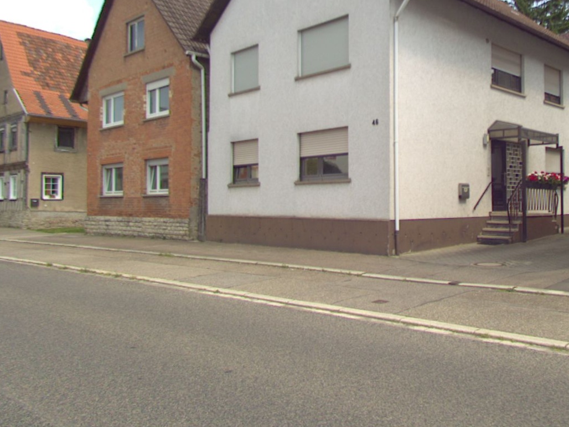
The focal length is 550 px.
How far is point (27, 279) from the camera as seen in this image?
12013mm

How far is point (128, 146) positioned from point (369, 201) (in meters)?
12.3

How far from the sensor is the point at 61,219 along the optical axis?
3261cm

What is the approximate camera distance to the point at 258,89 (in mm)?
16214

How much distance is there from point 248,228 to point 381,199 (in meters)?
5.26

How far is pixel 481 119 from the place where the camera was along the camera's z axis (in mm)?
14655

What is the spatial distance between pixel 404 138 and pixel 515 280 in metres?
4.90

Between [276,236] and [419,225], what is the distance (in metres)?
4.30

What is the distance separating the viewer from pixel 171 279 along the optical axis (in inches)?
436

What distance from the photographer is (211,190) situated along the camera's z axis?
60.0 ft

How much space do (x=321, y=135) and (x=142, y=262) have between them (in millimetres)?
5368

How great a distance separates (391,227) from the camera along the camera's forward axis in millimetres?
12281

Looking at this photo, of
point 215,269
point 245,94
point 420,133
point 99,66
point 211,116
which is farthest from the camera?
point 99,66

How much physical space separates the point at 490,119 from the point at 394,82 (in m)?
4.21

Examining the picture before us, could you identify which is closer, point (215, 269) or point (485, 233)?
point (215, 269)

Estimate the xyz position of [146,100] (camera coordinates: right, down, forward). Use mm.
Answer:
(-4959, -4043, 21109)

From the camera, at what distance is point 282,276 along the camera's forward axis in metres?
10.8

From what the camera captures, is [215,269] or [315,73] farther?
[315,73]

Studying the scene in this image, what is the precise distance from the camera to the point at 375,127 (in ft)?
41.4

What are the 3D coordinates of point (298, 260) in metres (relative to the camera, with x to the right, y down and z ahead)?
(0.35, 1.04, 12.85)

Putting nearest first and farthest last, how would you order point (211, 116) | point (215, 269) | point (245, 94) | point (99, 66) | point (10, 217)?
1. point (215, 269)
2. point (245, 94)
3. point (211, 116)
4. point (99, 66)
5. point (10, 217)

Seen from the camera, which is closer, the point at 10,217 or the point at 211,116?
the point at 211,116

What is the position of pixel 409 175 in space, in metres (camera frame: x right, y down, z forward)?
(2.94, -0.87, 12.68)
